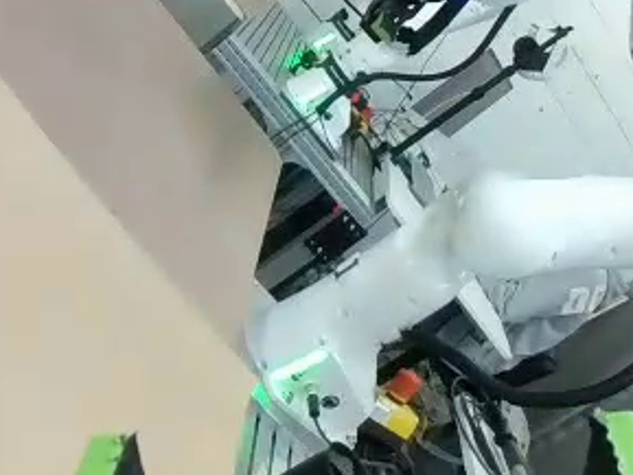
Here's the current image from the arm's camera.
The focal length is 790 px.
How much distance separates the camera from the surface at 515,123? Say it as you would aloud.

One hundred thirty-eight inches

depth from camera for the surface at 274,9
Say it as you would aloud.

Ninety-four inches

Where along the depth axis is the surface at 270,20, counting from the camera? Say it as you would aloud.

Ninety inches

Can you tell if the surface at 255,471 is closer to the camera than the surface at 261,143? (Y/N)

Y

